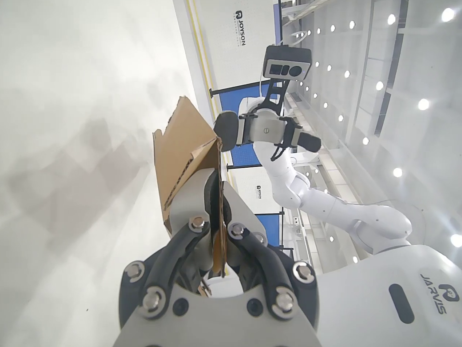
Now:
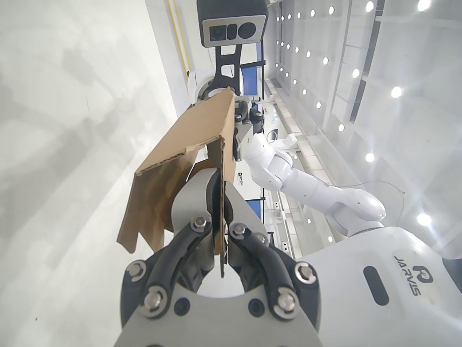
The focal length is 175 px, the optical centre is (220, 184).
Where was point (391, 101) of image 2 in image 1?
[418, 113]
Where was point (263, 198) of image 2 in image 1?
[281, 213]
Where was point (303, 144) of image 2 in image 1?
[325, 157]
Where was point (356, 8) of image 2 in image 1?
[378, 22]
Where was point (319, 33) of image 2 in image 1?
[340, 47]
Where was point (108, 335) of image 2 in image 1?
hidden
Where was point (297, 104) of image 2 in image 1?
[318, 117]
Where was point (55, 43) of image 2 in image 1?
[111, 74]
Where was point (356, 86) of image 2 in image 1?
[381, 99]
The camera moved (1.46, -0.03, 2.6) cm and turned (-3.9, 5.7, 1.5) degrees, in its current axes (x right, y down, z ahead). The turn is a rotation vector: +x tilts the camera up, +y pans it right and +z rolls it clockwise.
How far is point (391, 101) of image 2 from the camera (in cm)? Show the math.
Same point in image 1: (418, 113)
Lens distortion: too large to triangulate
Depth by eye ≈ 329.7 cm
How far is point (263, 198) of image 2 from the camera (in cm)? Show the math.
Same point in image 1: (281, 213)
Lens distortion: small
With the camera's turn undone = (281, 213) rotated by (3.9, -5.7, -1.5) degrees = (262, 199)
Parallax in x = 262 − 263 = -1 px, too small to triangulate
Depth by eye ≈ 399.1 cm
